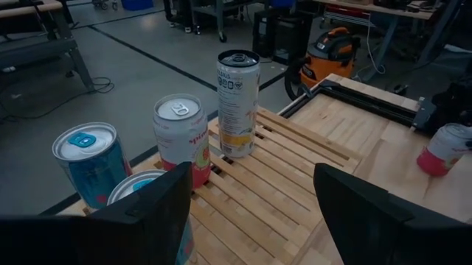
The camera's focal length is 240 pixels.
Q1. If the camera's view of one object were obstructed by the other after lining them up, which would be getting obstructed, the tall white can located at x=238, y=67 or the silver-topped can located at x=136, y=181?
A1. the tall white can

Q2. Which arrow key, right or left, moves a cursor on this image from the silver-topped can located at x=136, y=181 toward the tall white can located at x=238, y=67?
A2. right

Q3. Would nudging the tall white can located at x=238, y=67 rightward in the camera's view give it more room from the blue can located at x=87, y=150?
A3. yes

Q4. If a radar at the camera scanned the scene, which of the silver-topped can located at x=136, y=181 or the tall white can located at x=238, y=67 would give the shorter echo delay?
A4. the silver-topped can

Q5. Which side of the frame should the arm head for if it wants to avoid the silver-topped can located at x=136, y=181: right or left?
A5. right

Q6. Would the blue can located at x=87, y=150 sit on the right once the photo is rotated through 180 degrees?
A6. yes

